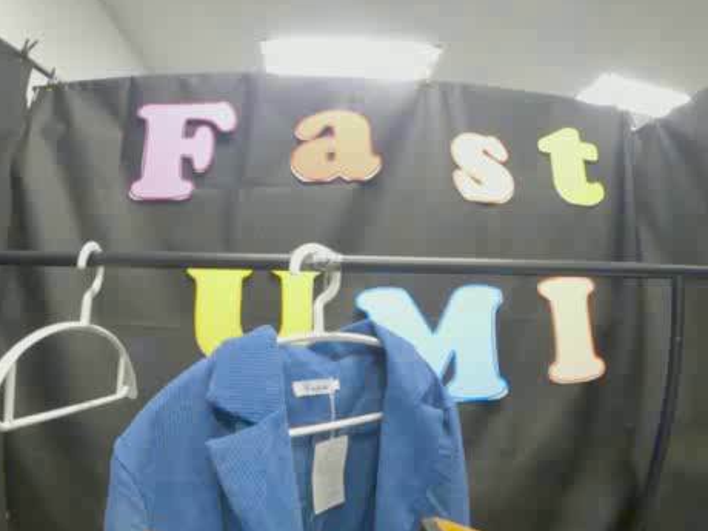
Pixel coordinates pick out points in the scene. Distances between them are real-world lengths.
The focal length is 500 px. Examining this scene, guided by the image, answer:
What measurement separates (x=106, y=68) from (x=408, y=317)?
7.848ft

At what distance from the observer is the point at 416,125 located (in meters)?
1.359

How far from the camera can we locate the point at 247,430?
0.361 metres

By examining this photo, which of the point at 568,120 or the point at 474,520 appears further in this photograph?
the point at 568,120

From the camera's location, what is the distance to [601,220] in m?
1.298

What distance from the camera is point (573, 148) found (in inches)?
52.79

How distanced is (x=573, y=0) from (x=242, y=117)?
7.144 feet

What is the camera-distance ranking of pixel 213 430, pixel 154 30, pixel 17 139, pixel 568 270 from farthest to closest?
pixel 154 30 → pixel 17 139 → pixel 568 270 → pixel 213 430

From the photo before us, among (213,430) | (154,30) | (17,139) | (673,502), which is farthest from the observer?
(154,30)

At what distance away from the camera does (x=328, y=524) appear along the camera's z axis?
49.7 cm

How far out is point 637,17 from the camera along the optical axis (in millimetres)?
2146

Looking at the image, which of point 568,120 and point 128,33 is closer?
point 568,120

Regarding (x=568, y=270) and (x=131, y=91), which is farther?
(x=131, y=91)

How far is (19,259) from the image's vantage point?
0.475 meters

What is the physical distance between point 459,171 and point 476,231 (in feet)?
0.657

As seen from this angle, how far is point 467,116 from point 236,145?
2.222 feet

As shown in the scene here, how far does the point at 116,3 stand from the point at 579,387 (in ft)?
10.474

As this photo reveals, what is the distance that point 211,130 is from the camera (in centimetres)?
127.5

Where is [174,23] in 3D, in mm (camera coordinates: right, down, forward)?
(-1101, -1806, 2681)

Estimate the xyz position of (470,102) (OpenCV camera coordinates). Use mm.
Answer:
(361, -556, 1384)

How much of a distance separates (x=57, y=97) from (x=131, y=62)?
5.928 ft

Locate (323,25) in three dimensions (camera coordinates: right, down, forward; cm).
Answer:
(-14.5, -176.0, 282.3)

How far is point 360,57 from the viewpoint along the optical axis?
303.8 centimetres
